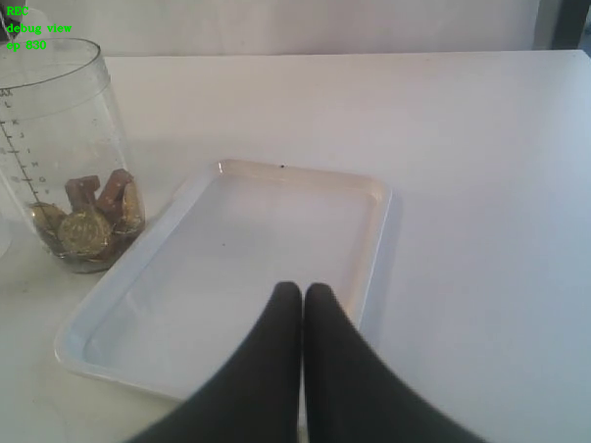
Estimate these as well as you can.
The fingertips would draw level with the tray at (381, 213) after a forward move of 23.8 cm.
